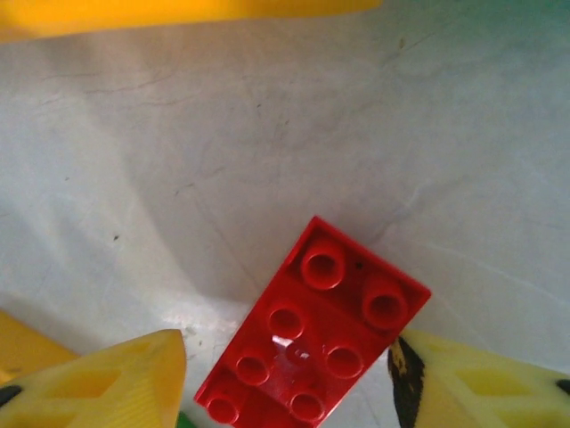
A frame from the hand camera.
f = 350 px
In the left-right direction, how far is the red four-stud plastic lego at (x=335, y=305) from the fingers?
Right by 1.1 centimetres
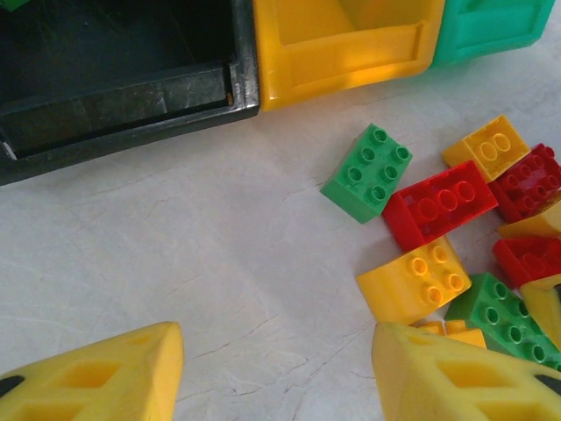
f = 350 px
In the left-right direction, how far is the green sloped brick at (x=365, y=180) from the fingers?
Right by 4.8 centimetres
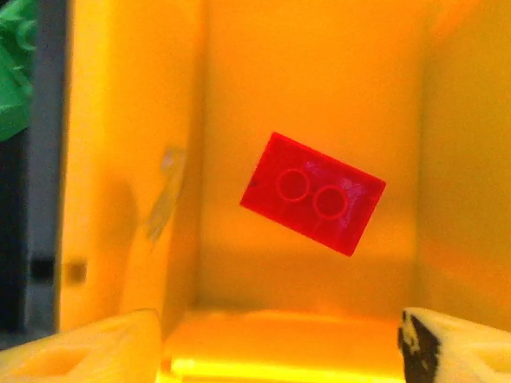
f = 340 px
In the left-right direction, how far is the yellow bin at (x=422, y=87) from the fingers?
Right by 6.4 centimetres
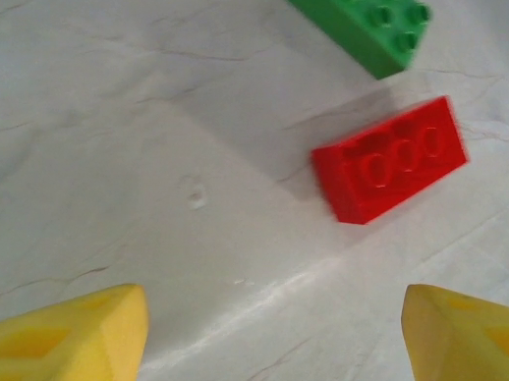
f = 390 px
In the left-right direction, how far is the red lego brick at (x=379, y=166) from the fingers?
Right by 4.1 centimetres
